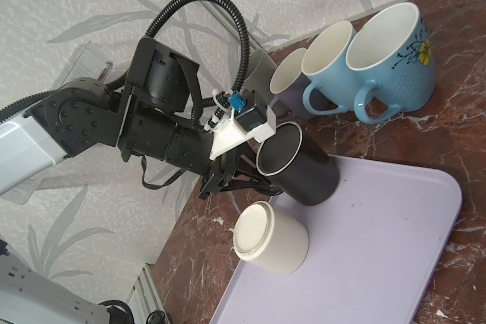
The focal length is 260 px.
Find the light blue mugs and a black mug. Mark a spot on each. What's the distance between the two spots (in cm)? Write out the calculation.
Light blue mugs: at (393, 76), depth ~ 29.3 cm
Black mug: at (310, 176), depth ~ 35.5 cm
Offset across the image ~ 13.0 cm
Depth offset = 35.5 - 29.3 = 6.2 cm
Straight-line distance = sqrt(offset across the image**2 + depth offset**2) = sqrt(13.0**2 + 6.2**2) = 14.4 cm
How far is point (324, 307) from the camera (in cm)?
32.5
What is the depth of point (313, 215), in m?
0.397
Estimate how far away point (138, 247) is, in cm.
79.7
